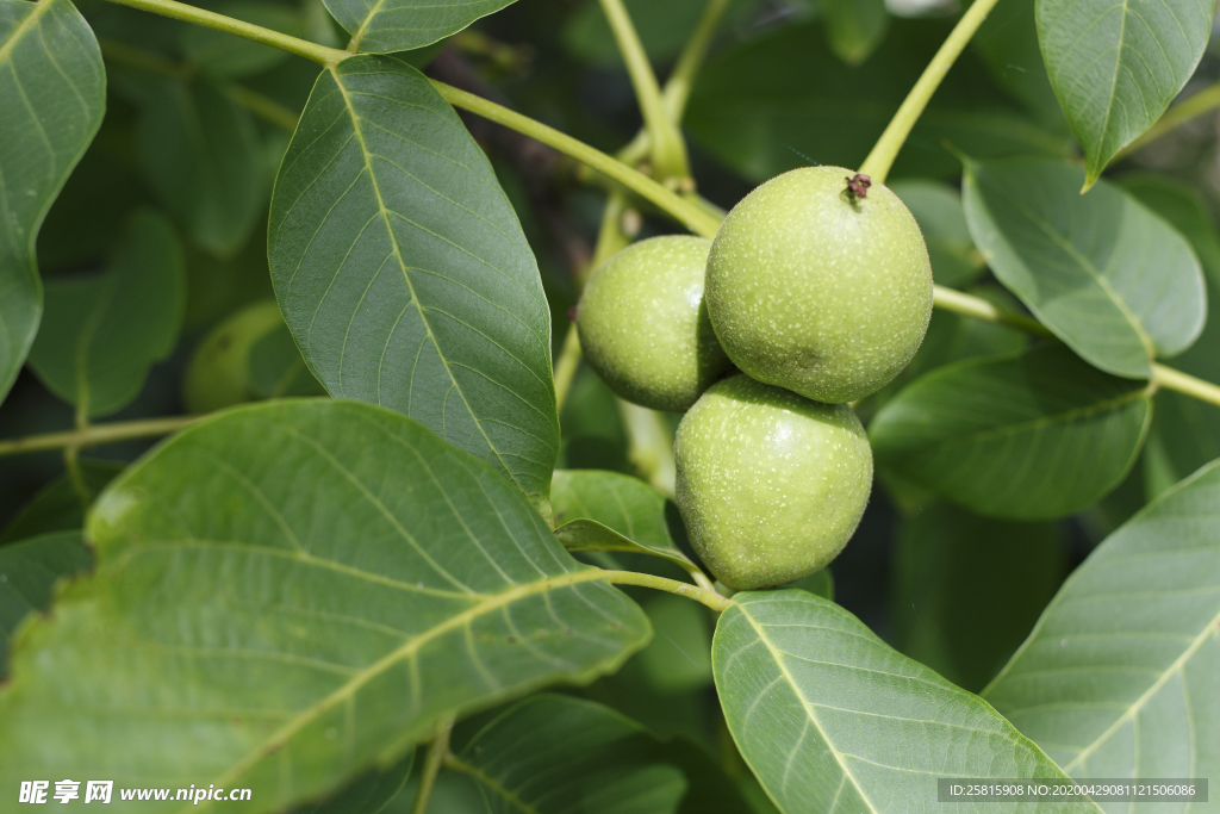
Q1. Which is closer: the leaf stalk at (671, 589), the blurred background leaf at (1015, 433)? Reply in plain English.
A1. The leaf stalk, I think.

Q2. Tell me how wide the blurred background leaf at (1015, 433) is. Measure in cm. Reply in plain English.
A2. Something like 3.8 centimeters.

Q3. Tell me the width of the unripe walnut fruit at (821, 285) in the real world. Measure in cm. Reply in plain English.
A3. Around 4.1 centimeters, I'd say.

